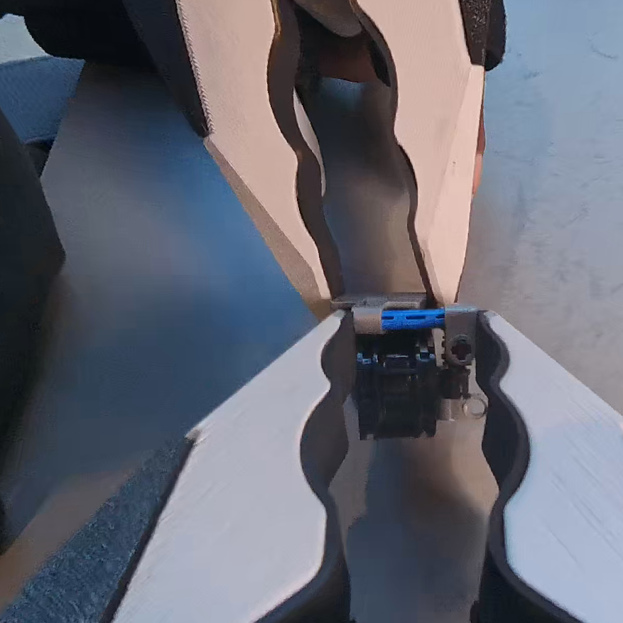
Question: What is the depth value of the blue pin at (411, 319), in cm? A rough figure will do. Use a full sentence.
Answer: Along the camera's viewing axis, the blue pin at (411, 319) is 14 cm out.

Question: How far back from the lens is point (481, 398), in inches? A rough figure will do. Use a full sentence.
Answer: In this image, the depth of point (481, 398) is roughly 7 in.

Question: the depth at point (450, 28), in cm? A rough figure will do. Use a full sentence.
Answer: The distance from the camera to point (450, 28) is 14 cm.

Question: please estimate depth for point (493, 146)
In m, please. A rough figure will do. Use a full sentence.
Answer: Point (493, 146) appears at a camera distance of 0.22 m.

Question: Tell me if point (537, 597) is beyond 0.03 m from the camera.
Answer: yes

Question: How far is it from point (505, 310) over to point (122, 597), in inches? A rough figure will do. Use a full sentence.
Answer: The actual distance between point (505, 310) and point (122, 597) is close to 6 in.

